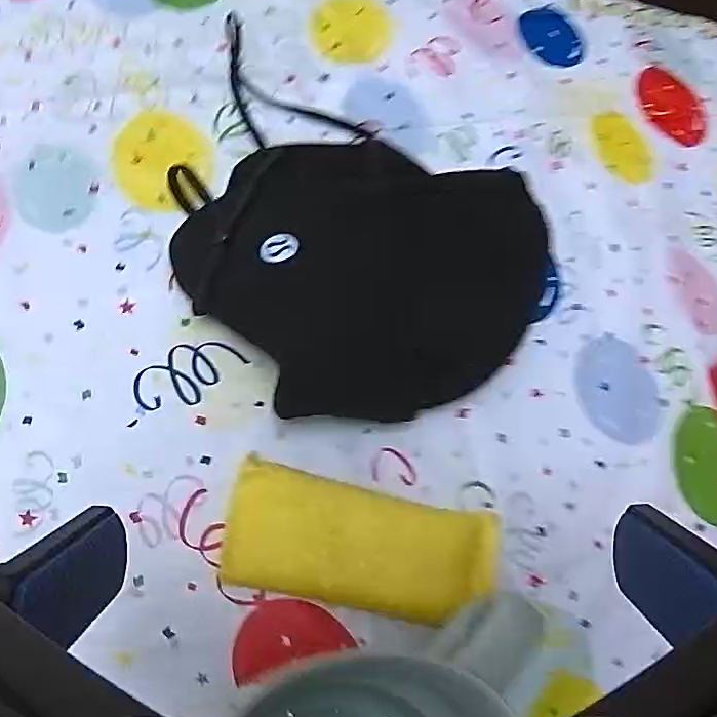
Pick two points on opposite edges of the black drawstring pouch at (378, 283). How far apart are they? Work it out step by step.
Physical span ~ 15.2 cm
Opposite edges: (171, 169), (511, 357)
Span in the image = sqrt((511 - 171)**2 + (357 - 169)**2) = 389 px
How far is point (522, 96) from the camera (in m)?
0.353
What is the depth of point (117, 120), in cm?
30.2
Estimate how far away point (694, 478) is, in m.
0.292
